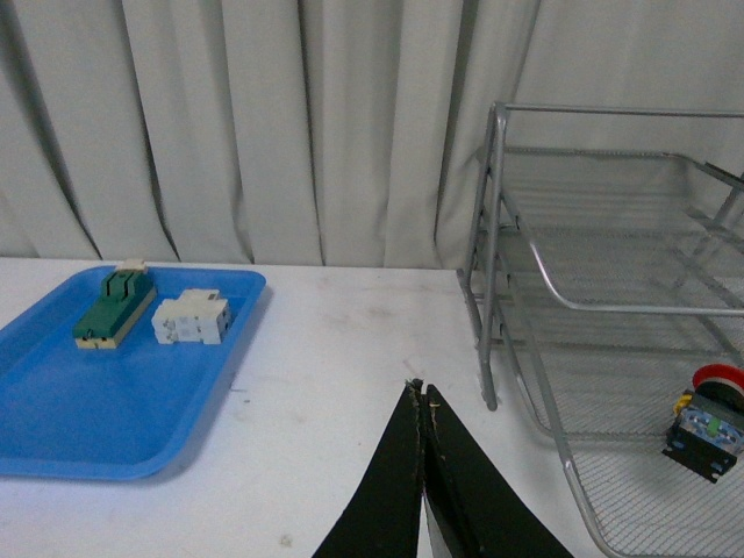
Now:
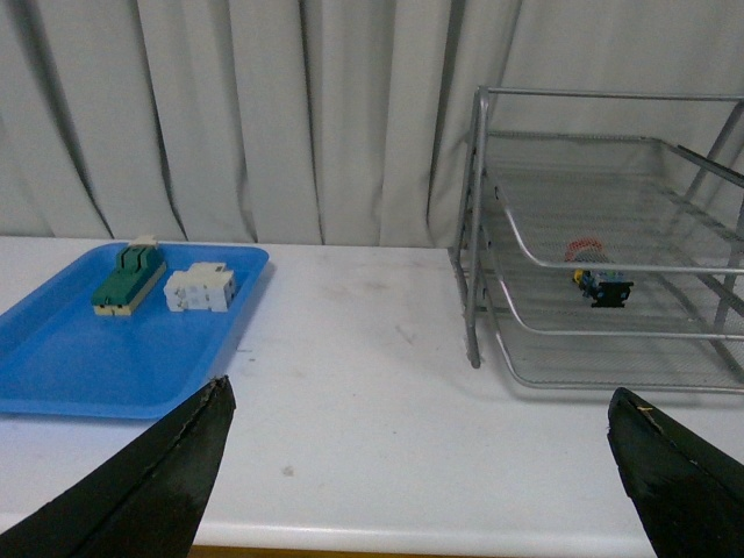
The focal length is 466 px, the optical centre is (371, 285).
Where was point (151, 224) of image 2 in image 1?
[141, 243]
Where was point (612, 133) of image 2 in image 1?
[633, 149]
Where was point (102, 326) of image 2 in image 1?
[84, 361]
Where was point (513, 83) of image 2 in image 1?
[529, 96]
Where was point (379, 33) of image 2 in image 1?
[385, 42]
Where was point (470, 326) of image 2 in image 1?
[484, 361]
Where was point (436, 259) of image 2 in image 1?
[444, 282]
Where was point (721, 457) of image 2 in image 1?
on the gripper
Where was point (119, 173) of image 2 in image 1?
[105, 191]
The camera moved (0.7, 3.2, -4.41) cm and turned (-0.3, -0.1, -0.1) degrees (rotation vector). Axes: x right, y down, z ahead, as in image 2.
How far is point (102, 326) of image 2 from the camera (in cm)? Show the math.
Match in image 1: (84, 361)
Lens distortion: small
With the camera's turn undone = (84, 361) rotated by (0.3, 0.1, 0.1) degrees = (85, 358)
Shift in y = 358 - 326 = 32 px
Pixels from centre = 358 - 285 = 73 px
Depth = (focal length * move down - pixels from centre * move ahead) / shift = (466 * 3.2 - 73 * (-4.41)) / 32 = (1491.2 - (-321.93)) / 32 = 1813.13 / 32 = 56.7 cm
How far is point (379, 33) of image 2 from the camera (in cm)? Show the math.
Match in image 1: (385, 42)
Lens distortion: small
With the camera's turn undone = (385, 42) rotated by (0.3, 0.1, 0.1) degrees = (386, 39)
Shift in x = 386 - 379 = 7 px, too small to triangulate
Depth ≈ 57.7 cm
